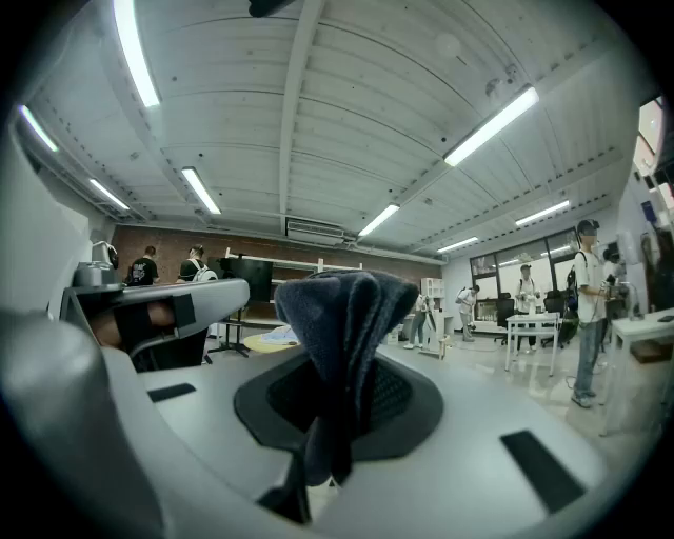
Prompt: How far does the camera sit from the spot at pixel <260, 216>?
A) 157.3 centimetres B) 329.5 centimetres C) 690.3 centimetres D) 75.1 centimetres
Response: B

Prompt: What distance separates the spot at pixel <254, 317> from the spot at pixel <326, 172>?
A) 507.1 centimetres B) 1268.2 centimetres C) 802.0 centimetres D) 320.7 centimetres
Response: D

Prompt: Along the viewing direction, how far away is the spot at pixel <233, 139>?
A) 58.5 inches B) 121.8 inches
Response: A

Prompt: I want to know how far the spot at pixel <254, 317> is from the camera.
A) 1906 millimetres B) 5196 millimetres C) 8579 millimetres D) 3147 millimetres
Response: D

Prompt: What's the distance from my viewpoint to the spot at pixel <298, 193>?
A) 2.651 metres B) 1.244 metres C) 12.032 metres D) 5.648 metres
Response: A

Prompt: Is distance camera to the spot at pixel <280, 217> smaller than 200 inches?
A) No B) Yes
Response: B

